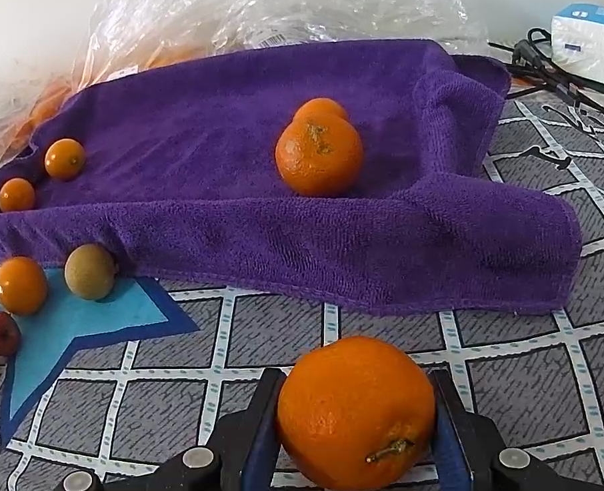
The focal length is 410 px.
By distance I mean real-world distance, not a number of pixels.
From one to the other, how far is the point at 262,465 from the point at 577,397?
99 millimetres

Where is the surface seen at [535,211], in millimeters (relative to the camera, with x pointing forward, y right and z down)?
(121, 77, -12)

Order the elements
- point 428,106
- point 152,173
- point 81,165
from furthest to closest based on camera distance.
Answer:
point 81,165 > point 152,173 > point 428,106

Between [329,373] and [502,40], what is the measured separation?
0.461 metres

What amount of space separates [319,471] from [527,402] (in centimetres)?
7.0

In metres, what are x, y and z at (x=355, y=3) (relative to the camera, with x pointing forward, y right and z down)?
(0.347, 0.044, -0.236)

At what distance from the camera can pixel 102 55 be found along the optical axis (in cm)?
39.6

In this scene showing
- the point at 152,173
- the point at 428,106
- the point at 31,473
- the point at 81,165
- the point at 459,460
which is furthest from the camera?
the point at 81,165

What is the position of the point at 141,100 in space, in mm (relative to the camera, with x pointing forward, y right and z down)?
(342, -149, -133)

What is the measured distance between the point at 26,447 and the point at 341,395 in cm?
14.3

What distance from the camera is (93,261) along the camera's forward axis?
177mm

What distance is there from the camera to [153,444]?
4.96 inches

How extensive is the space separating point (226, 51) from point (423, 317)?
30.5cm

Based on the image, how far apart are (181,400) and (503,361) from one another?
113 millimetres

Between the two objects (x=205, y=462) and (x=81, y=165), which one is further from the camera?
(x=81, y=165)

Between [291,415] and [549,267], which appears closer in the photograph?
[291,415]

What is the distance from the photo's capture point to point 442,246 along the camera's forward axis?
0.433 feet

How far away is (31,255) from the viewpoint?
20.9 cm

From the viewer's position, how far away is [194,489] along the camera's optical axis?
6.8cm

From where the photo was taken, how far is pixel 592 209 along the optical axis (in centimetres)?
15.1

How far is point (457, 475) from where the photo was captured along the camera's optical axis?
0.227 ft

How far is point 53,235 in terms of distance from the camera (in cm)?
19.0

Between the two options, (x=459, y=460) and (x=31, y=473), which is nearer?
(x=459, y=460)
